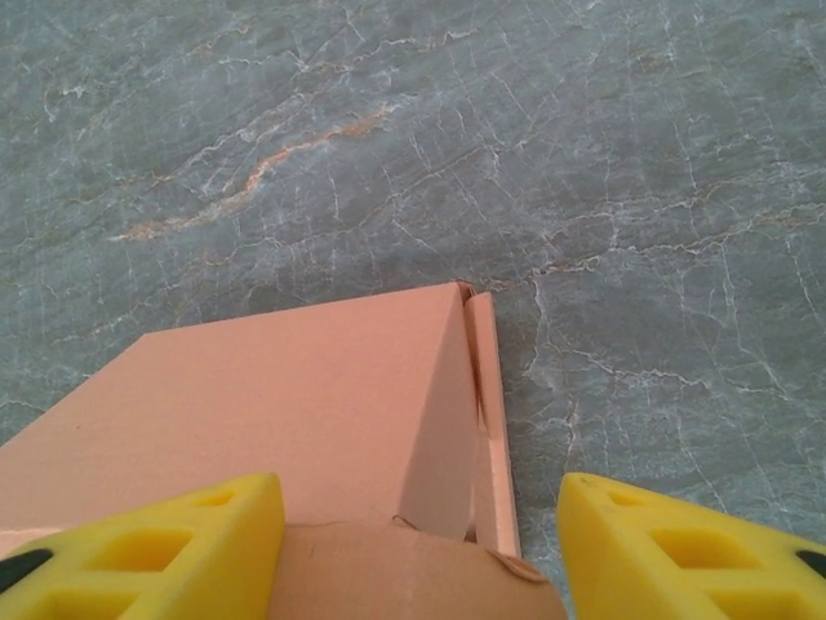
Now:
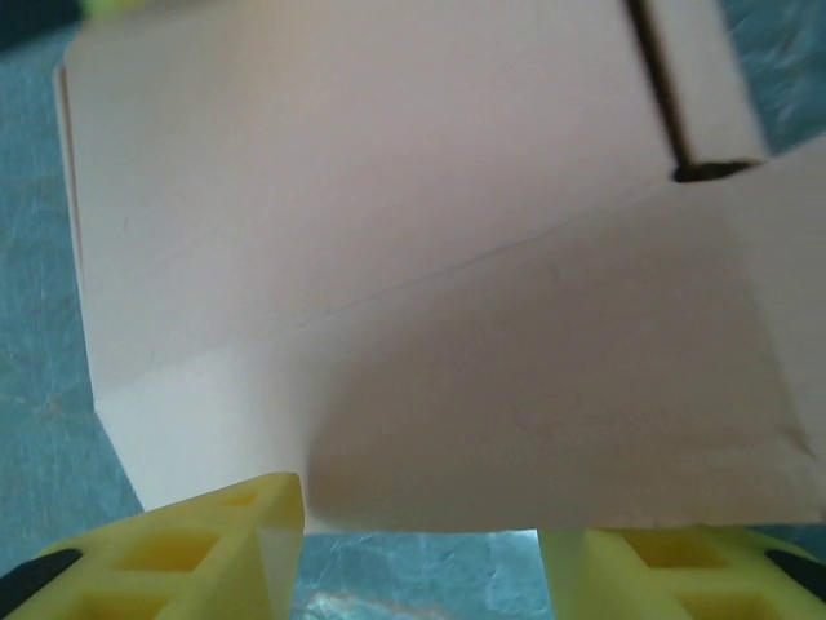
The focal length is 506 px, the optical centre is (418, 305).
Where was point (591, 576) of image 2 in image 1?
on the gripper
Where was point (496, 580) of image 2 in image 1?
out of view
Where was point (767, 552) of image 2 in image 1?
on the gripper
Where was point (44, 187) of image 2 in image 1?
[23, 385]
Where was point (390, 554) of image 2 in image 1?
out of view
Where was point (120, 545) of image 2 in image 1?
on the gripper
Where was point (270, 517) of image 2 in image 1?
on the gripper
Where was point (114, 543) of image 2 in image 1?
on the gripper
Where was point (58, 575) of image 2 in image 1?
on the gripper
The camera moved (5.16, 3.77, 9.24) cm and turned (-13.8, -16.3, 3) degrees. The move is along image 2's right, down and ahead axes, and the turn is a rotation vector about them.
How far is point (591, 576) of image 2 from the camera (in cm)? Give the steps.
Same point in image 1: it moves with the camera, so can't triangulate
Depth ≈ 6.7 cm
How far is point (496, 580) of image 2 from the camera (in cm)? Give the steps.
Same point in image 1: out of view, so can't triangulate
Depth ≈ 11.7 cm
